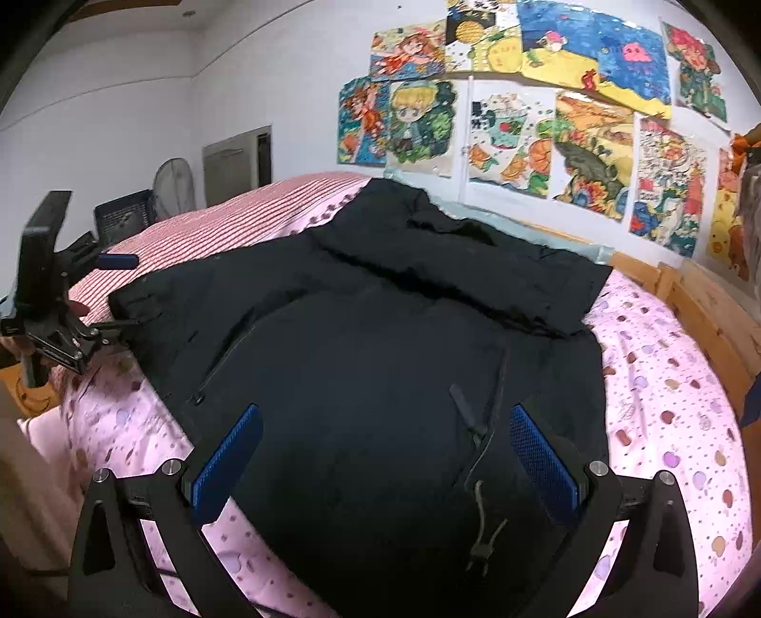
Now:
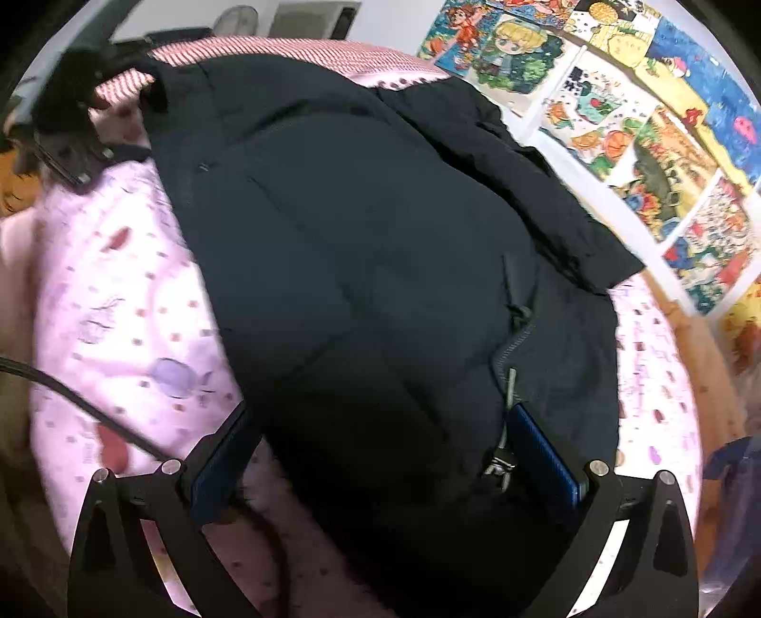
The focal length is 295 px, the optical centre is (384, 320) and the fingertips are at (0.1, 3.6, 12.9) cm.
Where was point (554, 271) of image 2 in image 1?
[524, 337]
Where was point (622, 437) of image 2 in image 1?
[629, 463]
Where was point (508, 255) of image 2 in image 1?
[455, 387]
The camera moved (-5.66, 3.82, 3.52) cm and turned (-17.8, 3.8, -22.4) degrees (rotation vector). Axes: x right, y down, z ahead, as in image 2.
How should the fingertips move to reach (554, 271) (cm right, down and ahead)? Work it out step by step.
Same point in image 1: (524, 337)
Lens distortion: too large to triangulate
Depth ≈ 29.3 cm
Right of the camera ≈ 19.5 cm
Down from the camera ≈ -5.6 cm
Offset = (right, down, depth) - fingertips = (19.5, -5.6, 29.3) - (0.1, 3.6, 12.9) = (19.4, -9.2, 16.4) cm
Is that point where the fingertips would close? no
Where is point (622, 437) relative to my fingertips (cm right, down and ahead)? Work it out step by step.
Same point in image 1: (629, 463)
Lens distortion: too large to triangulate
Depth ≈ 17.6 cm
Right of the camera ≈ 20.6 cm
Down from the camera ≈ 10.1 cm
Offset = (right, down, depth) - fingertips = (20.6, 10.1, 17.6) - (0.1, 3.6, 12.9) = (20.5, 6.5, 4.7) cm
Is that point where the fingertips would close? no
